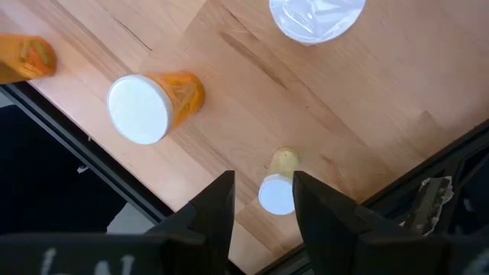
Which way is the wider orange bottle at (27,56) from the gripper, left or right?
Left.
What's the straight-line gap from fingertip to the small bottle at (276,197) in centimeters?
Roughly 5.1 cm.
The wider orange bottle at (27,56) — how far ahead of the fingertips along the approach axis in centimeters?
Roughly 12.2 cm.
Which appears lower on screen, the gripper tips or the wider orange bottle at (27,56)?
The gripper tips.
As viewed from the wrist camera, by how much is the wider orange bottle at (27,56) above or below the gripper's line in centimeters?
4.8 cm up.
